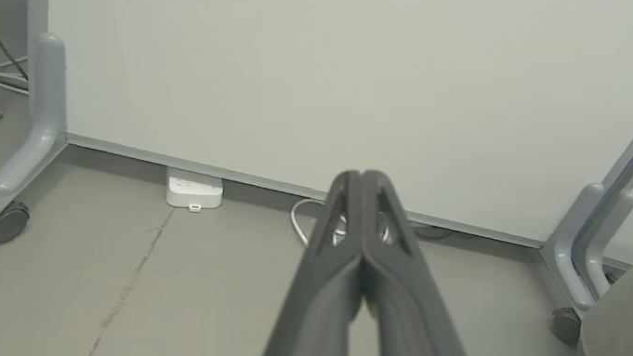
What's the depth of pixel (110, 125) in this frame?
The estimated depth of pixel (110, 125) from the camera is 79.3 cm.
Is pixel (72, 294) more than 40 cm from where the picture was taken? True or false?
True
What depth would a depth sensor at the camera report for pixel (227, 283)?
From the lens, pixel (227, 283) is about 73.6 cm away.
Estimate depth: pixel (1, 296).
The scene depth at pixel (1, 296) is 63.4 cm.
